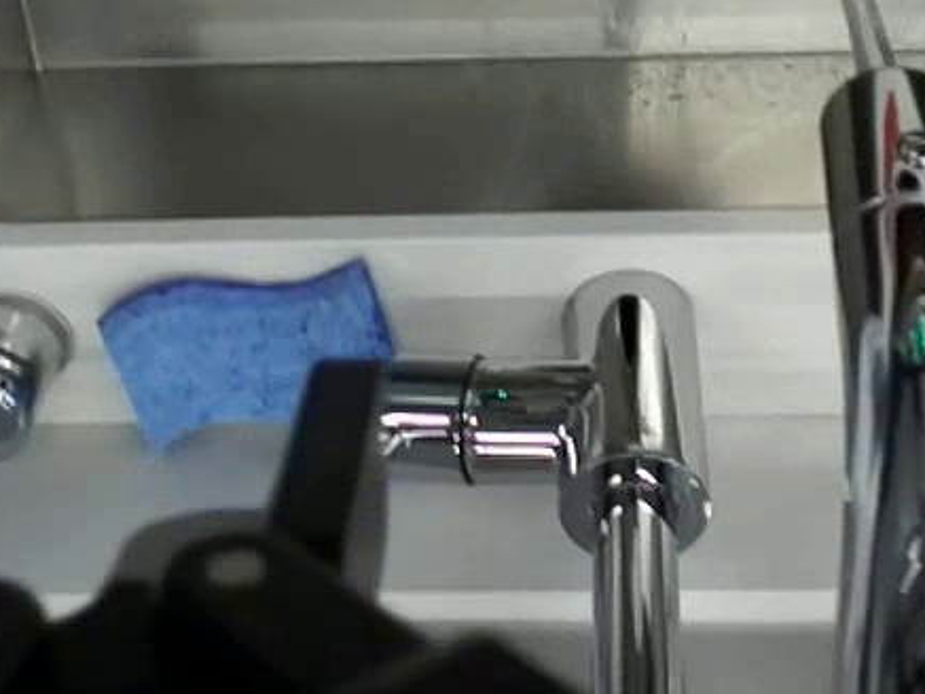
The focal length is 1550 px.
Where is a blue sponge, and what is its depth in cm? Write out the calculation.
Position in the image: (214, 341)
Endpoints: (120, 374), (385, 318)
Span in pixels = sqrt((385 - 120)**2 + (374 - 318)**2) = 271 px
Physical span ~ 10.9 cm
Distance = focal length * physical span / span in pixels = 1550 * 10.9 / 271 = 62.3 cm
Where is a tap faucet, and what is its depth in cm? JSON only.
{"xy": [921, 627], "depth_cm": 24.9}
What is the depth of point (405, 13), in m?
0.76
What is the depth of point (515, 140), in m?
0.71
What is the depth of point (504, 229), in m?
0.61
